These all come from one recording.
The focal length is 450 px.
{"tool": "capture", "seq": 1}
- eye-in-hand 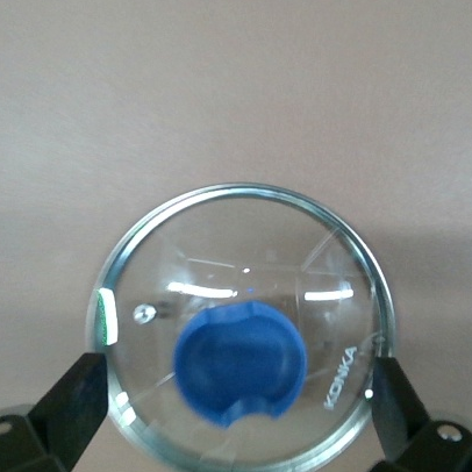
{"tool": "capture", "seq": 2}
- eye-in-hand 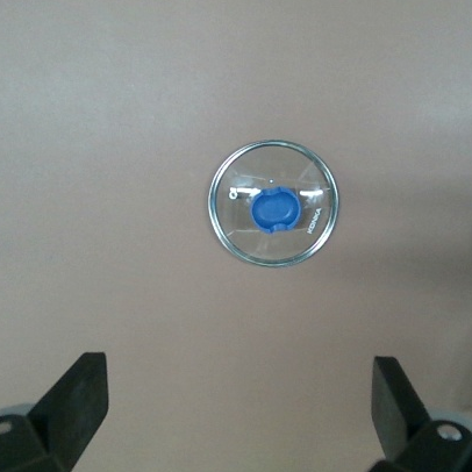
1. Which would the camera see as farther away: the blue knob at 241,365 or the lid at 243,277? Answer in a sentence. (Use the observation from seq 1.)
Comparing how far the blue knob at 241,365 and the lid at 243,277 are from the camera, the farther is the lid.
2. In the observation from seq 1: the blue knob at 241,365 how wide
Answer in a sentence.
Width-wise, the blue knob at 241,365 comes in at 6.4 cm.
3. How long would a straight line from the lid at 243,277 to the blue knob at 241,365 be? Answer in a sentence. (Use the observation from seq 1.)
Measured in 3D, the distance from the lid at 243,277 to the blue knob at 241,365 is 5.9 cm.
